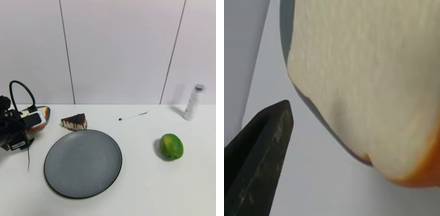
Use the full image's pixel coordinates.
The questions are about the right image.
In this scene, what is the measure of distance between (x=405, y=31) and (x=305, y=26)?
0.082 meters

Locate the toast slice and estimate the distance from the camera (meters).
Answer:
(381, 37), 0.133 meters

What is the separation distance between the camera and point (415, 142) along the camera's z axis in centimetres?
12.1

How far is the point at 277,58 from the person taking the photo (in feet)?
1.043

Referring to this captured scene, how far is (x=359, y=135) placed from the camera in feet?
0.504

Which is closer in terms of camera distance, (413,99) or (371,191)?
(413,99)

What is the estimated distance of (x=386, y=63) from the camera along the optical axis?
0.132 m

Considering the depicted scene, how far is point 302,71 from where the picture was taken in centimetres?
20.2

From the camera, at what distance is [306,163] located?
29.8cm

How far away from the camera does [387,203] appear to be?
217mm

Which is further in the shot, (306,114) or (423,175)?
(306,114)

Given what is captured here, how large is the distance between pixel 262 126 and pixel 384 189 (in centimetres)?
12.3

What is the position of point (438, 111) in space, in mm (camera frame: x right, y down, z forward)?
(32, 1, 111)

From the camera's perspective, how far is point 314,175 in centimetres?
29.0

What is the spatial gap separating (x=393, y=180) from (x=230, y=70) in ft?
0.851

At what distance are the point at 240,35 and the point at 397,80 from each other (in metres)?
0.241

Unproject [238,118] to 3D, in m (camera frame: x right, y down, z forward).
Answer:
(-0.091, 0.011, 0.411)
